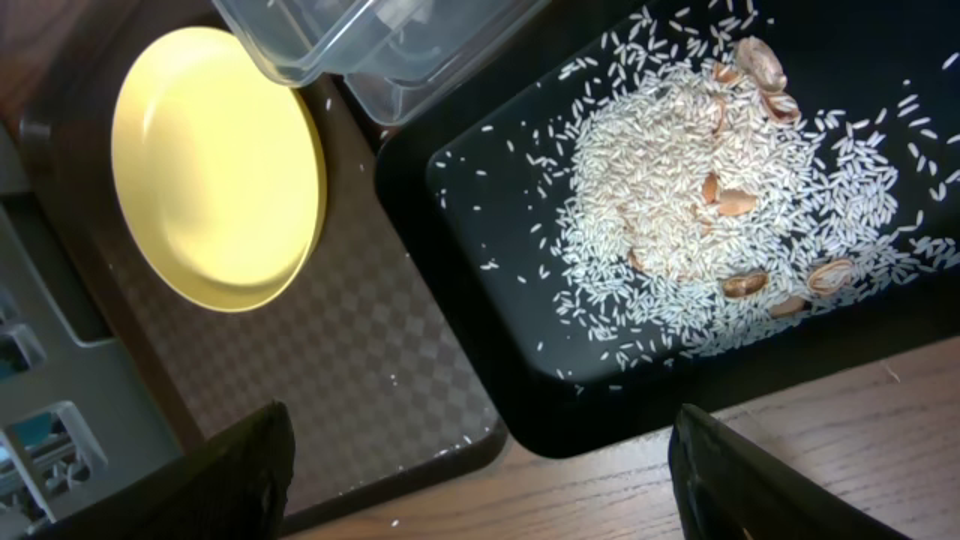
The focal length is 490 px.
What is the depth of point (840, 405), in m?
0.231
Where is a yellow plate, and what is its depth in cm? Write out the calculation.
Location: (218, 152)
Opposite edges: (124, 82), (303, 261)
Span in pixels = sqrt((303 - 124)^2 + (261 - 82)^2) = 253 px
Real span ≈ 18.0 cm
Distance = focal length * real span / span in pixels = 490 * 18.0 / 253 = 34.9 cm
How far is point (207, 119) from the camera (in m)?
0.333
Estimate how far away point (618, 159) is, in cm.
24.2
